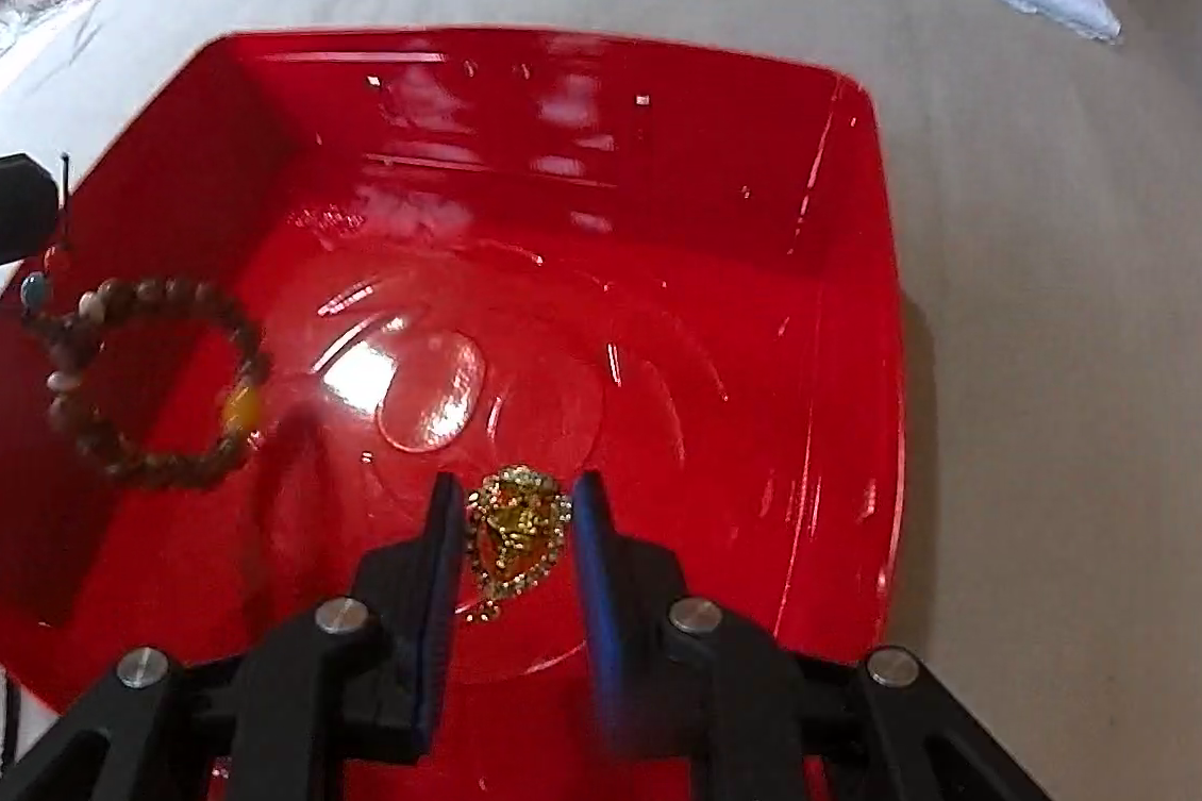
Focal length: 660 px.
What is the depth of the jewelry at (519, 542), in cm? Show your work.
Actual size: about 2.6 cm
Endpoints: (519, 465), (519, 595)
Size in the image = 595 - 465 = 130 px
Depth = focal length * actual size / size in the image = 660 * 2.6 / 130 = 13.2 cm
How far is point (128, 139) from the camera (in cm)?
20.3
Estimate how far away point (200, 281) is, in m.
0.24
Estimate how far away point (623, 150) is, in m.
0.22
